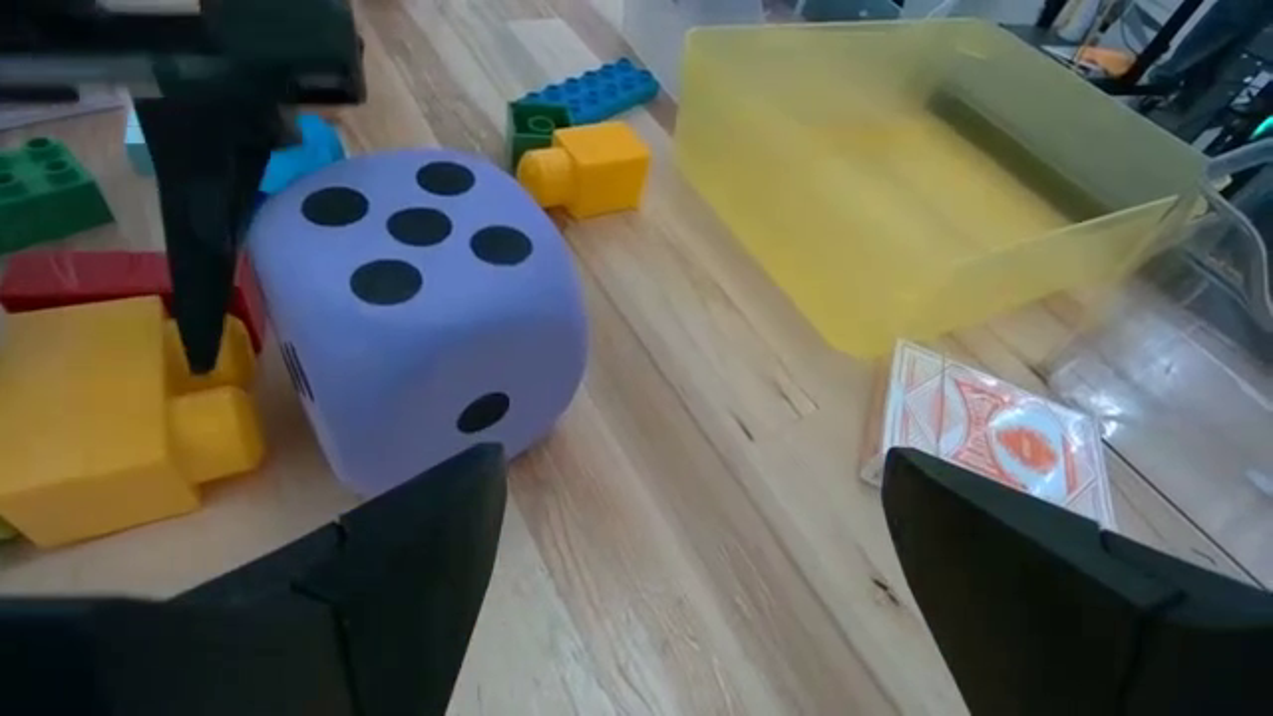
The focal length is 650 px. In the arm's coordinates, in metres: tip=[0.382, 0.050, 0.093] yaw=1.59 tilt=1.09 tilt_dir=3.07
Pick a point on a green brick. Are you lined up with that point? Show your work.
Green brick: at (54, 207)
Spot straight below the gripper: (611, 664)
Error right in the image ≈ -0.217 m
Error up in the image ≈ 0.143 m
Image right, in the arm's axes = (cos(yaw), sin(yaw)) = (cos(1.59), sin(1.59)) = (-0.019, 1.000)
Image up, in the arm's axes = (-sin(yaw), cos(yaw)) = (-1.000, -0.019)
Move = error right × image right + error up × image up = -0.217 × (-0.019, 1.000) + 0.143 × (-1.000, -0.019) = (-0.139, -0.220) m
Goal = tip + move = (0.382, 0.050) + (-0.139, -0.220) = (0.243, -0.170) m
Distance to move = √((-0.139)² + (-0.220)²) = 0.260 m
Lined up (within 0.02 m)? 0.260 ≥ 0.02, so no
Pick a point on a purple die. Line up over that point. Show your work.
Purple die: at (412, 261)
Spot straight below the gripper: (611, 664)
Error right in the image ≈ -0.066 m
Error up in the image ≈ 0.072 m
Image right, in the arm's axes = (cos(yaw), sin(yaw)) = (cos(1.59), sin(1.59)) = (-0.019, 1.000)
Image up, in the arm's axes = (-sin(yaw), cos(yaw)) = (-1.000, -0.019)
Move = error right × image right + error up × image up = -0.066 × (-0.019, 1.000) + 0.072 × (-1.000, -0.019) = (-0.071, -0.067) m
Goal = tip + move = (0.382, 0.050) + (-0.071, -0.067) = (0.311, -0.017) m
Distance to move = √((-0.071)² + (-0.067)²) = 0.098 m
Lined up to begin with (within 0.02 m)? 0.098 ≥ 0.02, so no
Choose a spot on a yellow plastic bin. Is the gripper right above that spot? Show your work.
Yellow plastic bin: at (935, 181)
Spot straight below the gripper: (611, 664)
Error right in the image ≈ 0.199 m
Error up in the image ≈ 0.298 m
Image right, in the arm's axes = (cos(yaw), sin(yaw)) = (cos(1.59), sin(1.59)) = (-0.019, 1.000)
Image up, in the arm's axes = (-sin(yaw), cos(yaw)) = (-1.000, -0.019)
Move = error right × image right + error up × image up = 0.199 × (-0.019, 1.000) + 0.298 × (-1.000, -0.019) = (-0.302, 0.193) m
Goal = tip + move = (0.382, 0.050) + (-0.302, 0.193) = (0.080, 0.243) m
Distance to move = √((-0.302)² + 0.193²) = 0.358 m
Lined up (within 0.02 m)? 0.358 ≥ 0.02, so no
